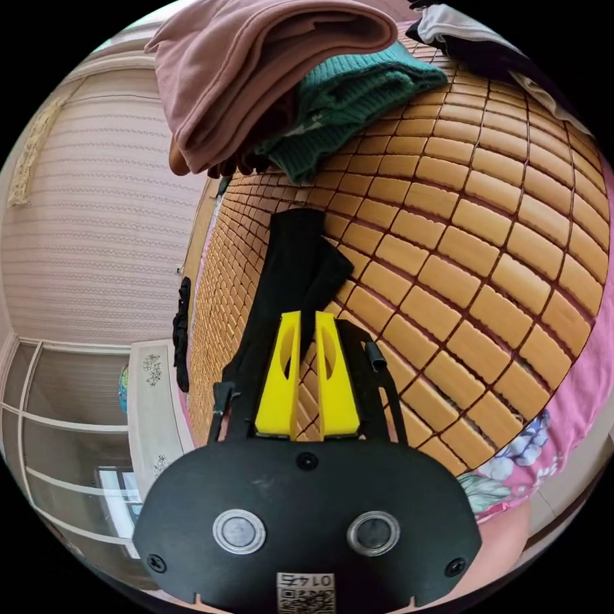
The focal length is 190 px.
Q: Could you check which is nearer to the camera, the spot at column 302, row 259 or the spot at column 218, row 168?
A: the spot at column 302, row 259
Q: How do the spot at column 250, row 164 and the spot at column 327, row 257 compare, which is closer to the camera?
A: the spot at column 327, row 257
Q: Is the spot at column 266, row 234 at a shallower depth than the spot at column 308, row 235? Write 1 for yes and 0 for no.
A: 0
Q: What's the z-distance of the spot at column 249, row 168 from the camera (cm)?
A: roughly 21.5 cm
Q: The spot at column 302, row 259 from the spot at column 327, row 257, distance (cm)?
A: roughly 2.8 cm
